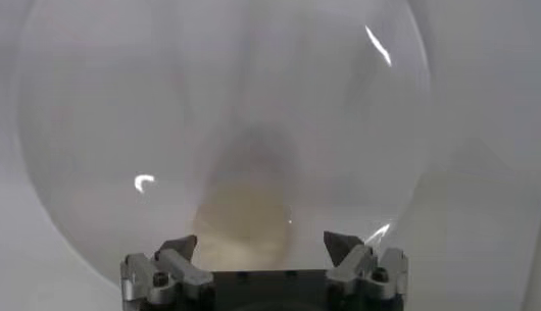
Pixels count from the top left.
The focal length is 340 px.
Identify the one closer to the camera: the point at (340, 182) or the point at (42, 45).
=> The point at (42, 45).
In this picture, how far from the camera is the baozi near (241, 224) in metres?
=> 0.276 m.
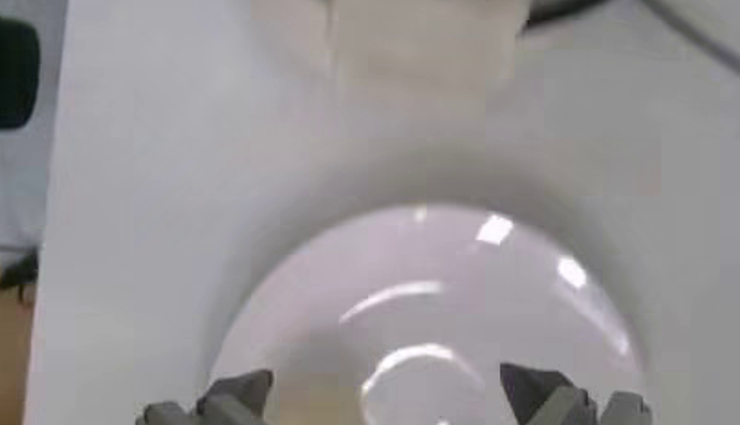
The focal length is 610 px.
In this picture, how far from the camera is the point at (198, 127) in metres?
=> 0.440 m.
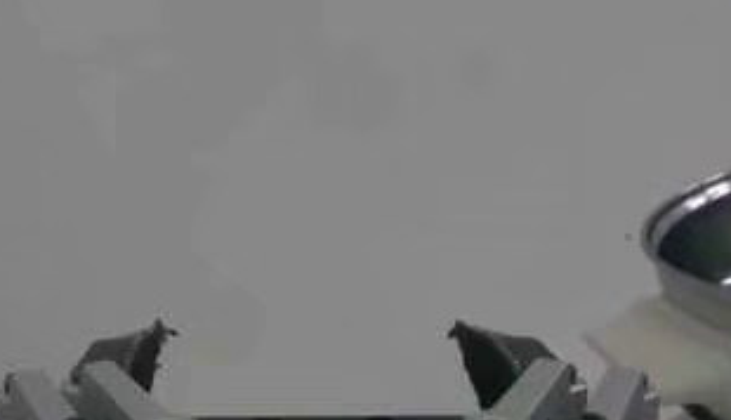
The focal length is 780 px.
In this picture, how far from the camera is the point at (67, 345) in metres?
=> 0.649 m.
